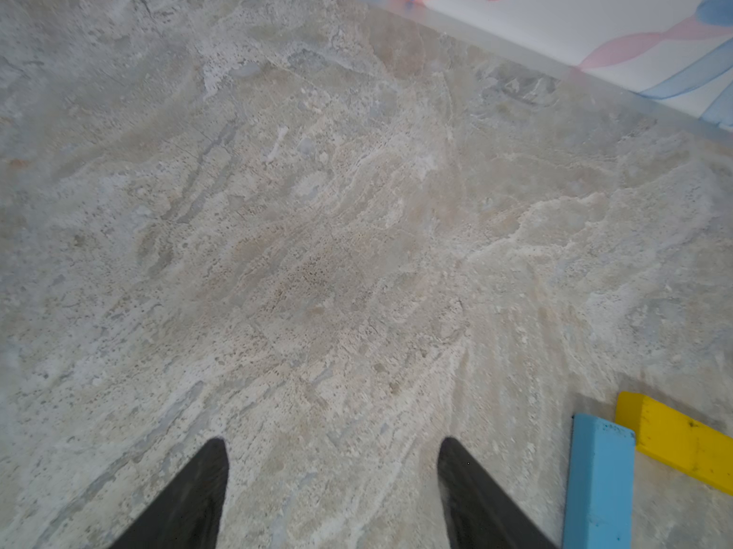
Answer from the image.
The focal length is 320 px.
[request] How far forward is the yellow block at (680,441), measured from the fingertips along where the gripper points?
[reply] Around 6.7 cm forward.
[request] How should I move — left/right, up/down — so the gripper aims at the light blue bar at (601,472)?
[reply] Correction is 15.1 cm right and 9.0 cm down.
[request] What's the camera's distance to the light blue bar at (601,472)?
[reply] Estimated at 18.0 cm.
